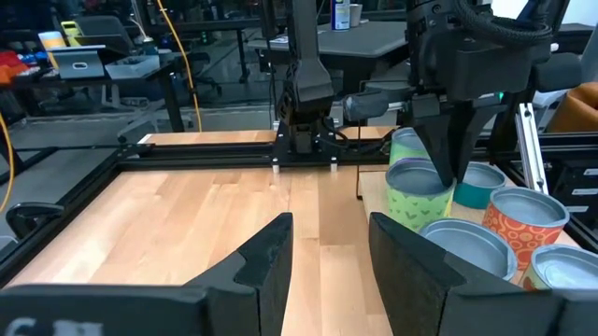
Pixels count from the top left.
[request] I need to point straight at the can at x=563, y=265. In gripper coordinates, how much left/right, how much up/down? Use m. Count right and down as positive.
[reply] 0.193, 0.093
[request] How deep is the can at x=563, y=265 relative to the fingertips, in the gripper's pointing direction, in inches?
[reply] 3.8
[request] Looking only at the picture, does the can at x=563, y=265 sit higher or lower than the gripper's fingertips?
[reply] lower
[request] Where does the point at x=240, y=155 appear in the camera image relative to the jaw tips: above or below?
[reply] above
